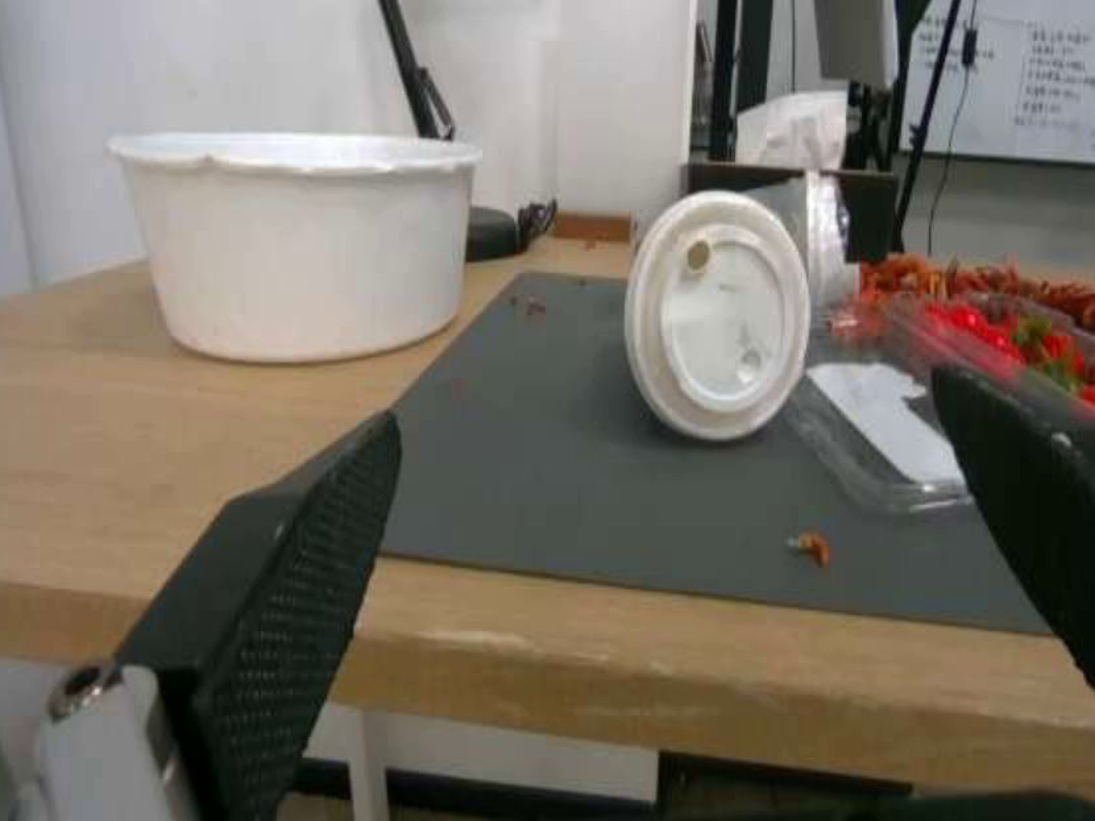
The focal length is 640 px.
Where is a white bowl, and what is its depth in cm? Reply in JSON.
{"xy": [298, 249], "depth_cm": 35.6}
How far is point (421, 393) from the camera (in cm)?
35.5
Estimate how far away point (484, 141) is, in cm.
81.8
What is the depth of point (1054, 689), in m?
0.185
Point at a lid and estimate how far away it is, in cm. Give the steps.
Location: (716, 291)
Edges: (626, 315), (809, 315)
Size in pixels = 809 − 626 = 183 px
True size ≈ 8.8 cm
Depth = focal length × true size / size in pixels = 640 × 8.8 / 183 = 30.8 cm
